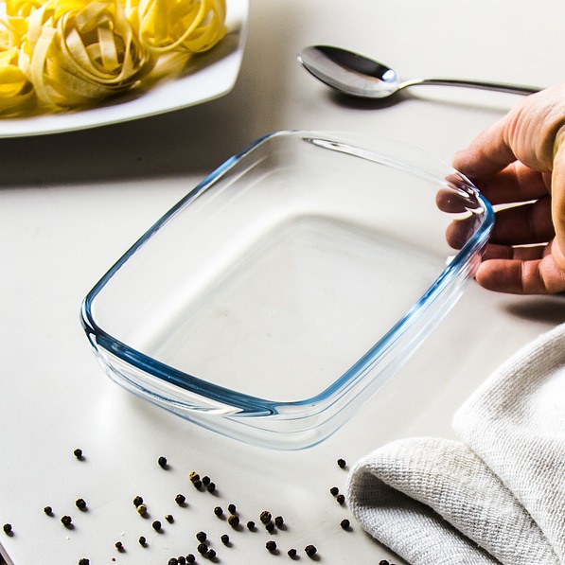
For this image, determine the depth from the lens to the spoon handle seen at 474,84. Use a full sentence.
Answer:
The estimated depth of the spoon handle seen at 474,84 from the camera is 82.5 centimeters.
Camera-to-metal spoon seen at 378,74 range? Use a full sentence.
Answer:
In this image, the depth of the metal spoon seen at 378,74 is roughly 84.3 centimeters.
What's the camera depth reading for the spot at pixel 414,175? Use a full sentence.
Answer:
The image puts the spot at pixel 414,175 at a depth of 77.1 centimeters.
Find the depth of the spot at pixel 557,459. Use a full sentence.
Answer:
Relative to the camera, the spot at pixel 557,459 sits at a depth of 61.1 centimeters.
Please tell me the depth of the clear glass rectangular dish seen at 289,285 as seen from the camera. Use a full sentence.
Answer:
The camera is separated from the clear glass rectangular dish seen at 289,285 by 74.5 centimeters.
